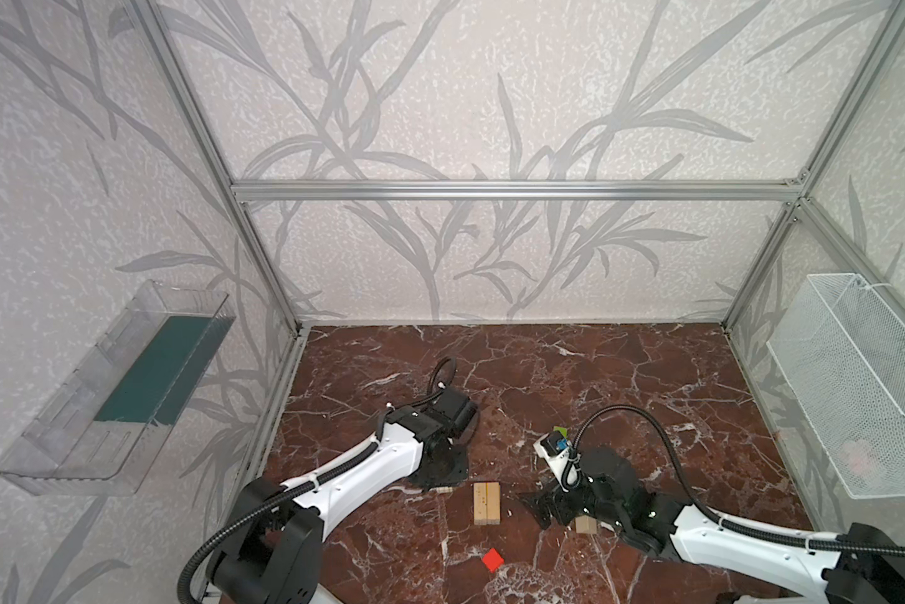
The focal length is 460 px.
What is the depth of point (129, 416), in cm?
65.4
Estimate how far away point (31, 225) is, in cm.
57.0
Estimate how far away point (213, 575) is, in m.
0.459
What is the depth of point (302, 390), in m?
1.107
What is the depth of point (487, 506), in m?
0.888
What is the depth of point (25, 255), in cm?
56.2
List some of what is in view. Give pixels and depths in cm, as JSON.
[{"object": "red block", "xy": [492, 559], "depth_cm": 84.9}, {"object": "white wire basket", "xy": [900, 436], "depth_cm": 61.9}]
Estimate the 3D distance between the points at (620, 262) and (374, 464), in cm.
85.1
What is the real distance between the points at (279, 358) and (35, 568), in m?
0.705
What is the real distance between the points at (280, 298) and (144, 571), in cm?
66.0
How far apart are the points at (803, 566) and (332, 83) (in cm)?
100.1
